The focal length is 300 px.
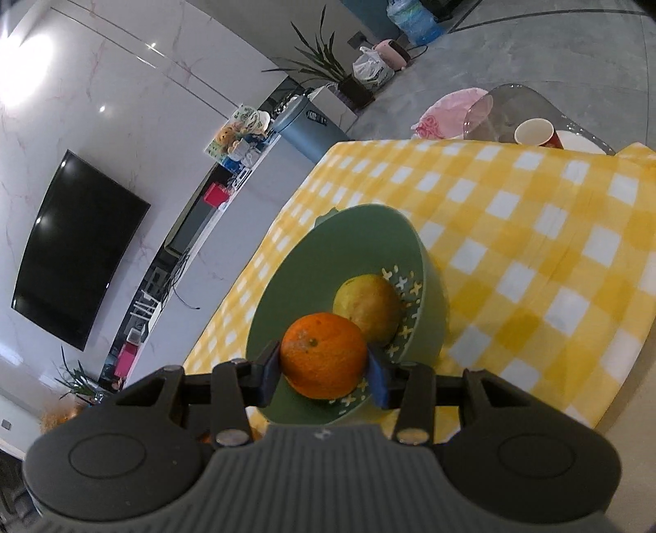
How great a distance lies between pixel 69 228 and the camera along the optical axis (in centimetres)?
138.3

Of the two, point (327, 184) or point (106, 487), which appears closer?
point (106, 487)

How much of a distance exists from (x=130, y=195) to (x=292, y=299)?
65.79 inches

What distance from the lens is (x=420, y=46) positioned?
167.8 centimetres

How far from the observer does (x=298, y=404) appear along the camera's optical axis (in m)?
0.244

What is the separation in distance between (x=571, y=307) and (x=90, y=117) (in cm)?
216.2

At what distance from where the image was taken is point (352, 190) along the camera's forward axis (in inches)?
18.12

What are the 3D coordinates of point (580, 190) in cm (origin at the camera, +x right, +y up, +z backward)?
(21.9, 7.3, -18.5)

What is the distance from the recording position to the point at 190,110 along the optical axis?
1546mm

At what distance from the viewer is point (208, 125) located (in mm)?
1630

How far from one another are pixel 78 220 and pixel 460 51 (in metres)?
2.430

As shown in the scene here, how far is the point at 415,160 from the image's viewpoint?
1.252 ft

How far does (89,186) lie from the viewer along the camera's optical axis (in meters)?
1.362

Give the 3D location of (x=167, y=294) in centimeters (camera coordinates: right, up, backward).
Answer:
(-97.1, -11.6, -175.3)

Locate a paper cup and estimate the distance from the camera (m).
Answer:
(535,132), 0.396 m

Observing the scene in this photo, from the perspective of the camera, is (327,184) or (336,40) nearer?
(327,184)

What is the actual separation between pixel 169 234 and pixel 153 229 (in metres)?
0.116

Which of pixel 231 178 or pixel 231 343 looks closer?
pixel 231 343
